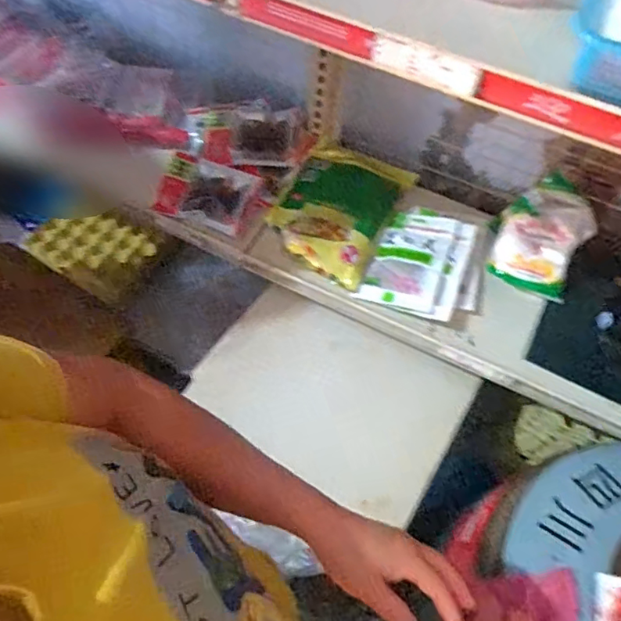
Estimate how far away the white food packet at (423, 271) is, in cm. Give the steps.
Edge pixels: (434, 211), (401, 312)
Physical size ≈ 18.0 cm
Size in pixels = √((434 − 401)² + (312 − 211)²) = 106 px
Focal length ≈ 550 px
Distance = focal length × physical size ÷ size in pixels = 550 × 18.0 ÷ 106 = 93.4 cm
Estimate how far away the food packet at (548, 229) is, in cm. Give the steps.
Edge pixels: (569, 180), (515, 287)
Physical size ≈ 20.3 cm
Size in pixels = √((569 − 515)² + (287 − 180)²) = 120 px
Distance = focal length × physical size ÷ size in pixels = 550 × 20.3 ÷ 120 = 93.0 cm
